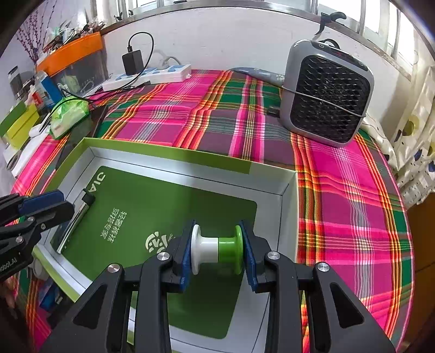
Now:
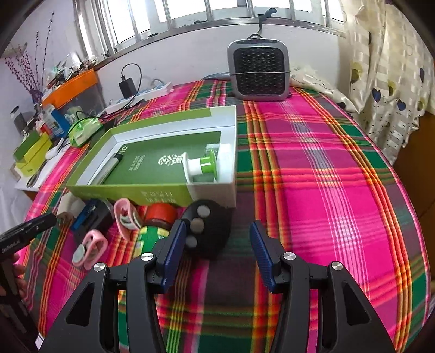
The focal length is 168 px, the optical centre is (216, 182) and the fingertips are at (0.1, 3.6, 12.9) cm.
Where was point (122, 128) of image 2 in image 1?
[101, 142]
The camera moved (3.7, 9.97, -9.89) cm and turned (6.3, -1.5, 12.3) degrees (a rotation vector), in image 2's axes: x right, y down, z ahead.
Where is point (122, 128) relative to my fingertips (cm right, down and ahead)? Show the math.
Same point in image 1: (101, 142)
Lens distortion: too large to triangulate
Estimated depth ≈ 26.2 cm
Right of the camera ≈ -17.3 cm
Down from the camera ≈ -9.9 cm
From the fingertips = (right, down, depth) - fingertips = (-17.3, -9.9, 26.2) - (0.1, 3.6, 12.9) = (-17.4, -13.5, 13.3) cm
Between the fingers? no
